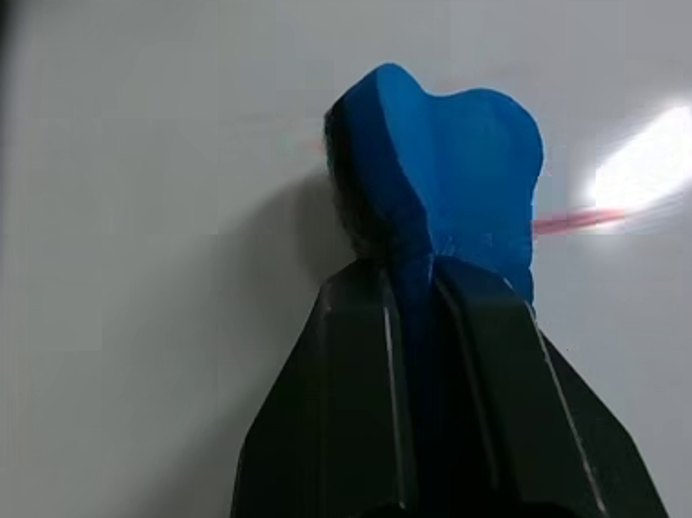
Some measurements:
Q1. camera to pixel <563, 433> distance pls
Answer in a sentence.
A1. It's 6.6 cm away.

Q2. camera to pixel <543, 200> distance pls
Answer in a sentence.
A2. It's 13.1 cm away.

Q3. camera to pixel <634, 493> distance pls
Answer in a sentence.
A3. It's 6.4 cm away.

